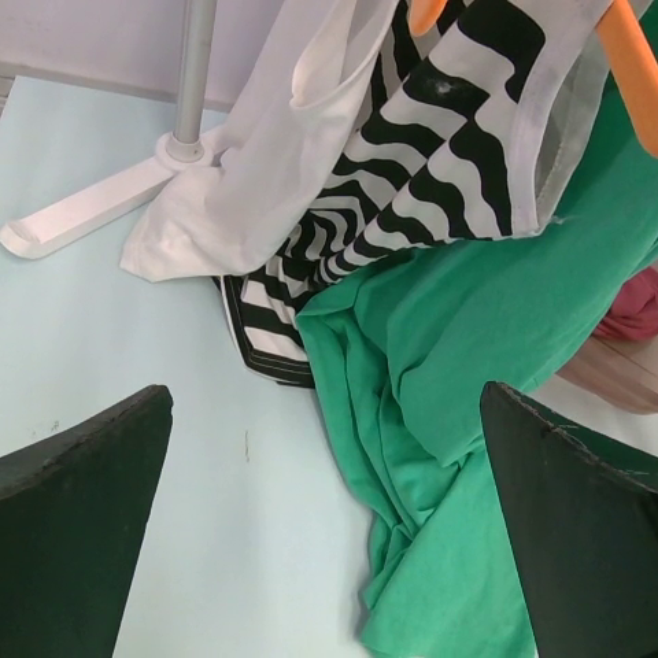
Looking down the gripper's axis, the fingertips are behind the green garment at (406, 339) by 0.16 metres.
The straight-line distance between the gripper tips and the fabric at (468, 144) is 0.16 metres.
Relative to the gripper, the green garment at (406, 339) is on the right.
